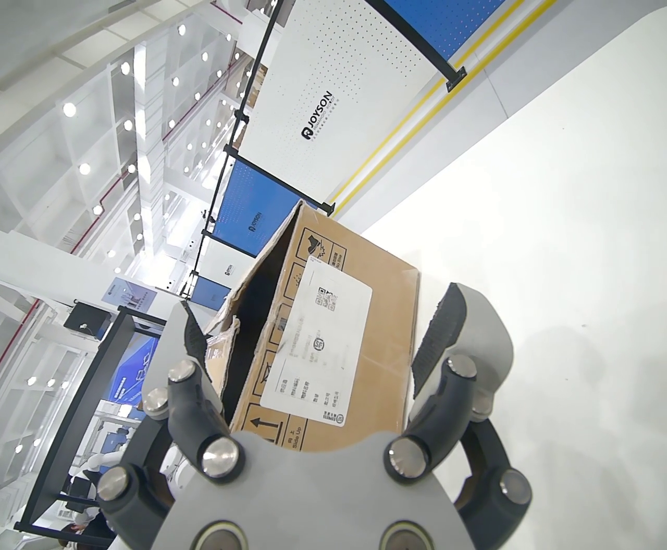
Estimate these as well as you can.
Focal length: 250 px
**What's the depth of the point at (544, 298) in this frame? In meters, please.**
0.175 m

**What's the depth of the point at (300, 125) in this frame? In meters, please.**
1.643 m

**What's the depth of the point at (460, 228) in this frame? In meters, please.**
0.272 m

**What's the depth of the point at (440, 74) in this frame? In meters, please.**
1.609 m

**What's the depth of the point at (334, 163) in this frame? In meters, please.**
1.892 m

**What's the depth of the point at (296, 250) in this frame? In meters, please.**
0.222 m

